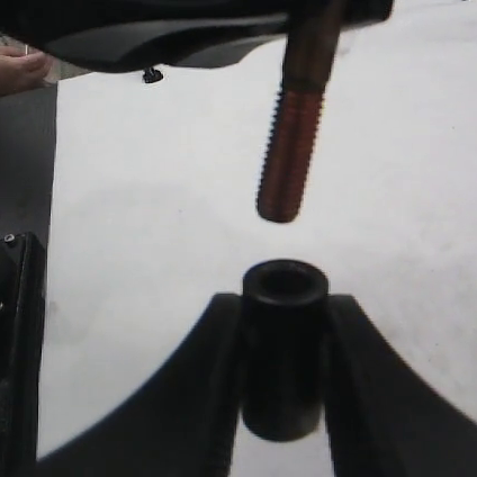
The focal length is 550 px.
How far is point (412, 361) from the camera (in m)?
0.351
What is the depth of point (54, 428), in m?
0.351
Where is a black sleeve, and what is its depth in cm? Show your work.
Pixel: (285, 353)
Opposite edges: (281, 442), (286, 259)
Apparent size = sqrt((286 - 281)**2 + (442 - 259)**2) = 183 px
Actual size ~ 3.7 cm
Distance = focal length * actual size / apparent size = 550 * 3.7 / 183 = 11.1 cm
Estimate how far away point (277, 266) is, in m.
0.116
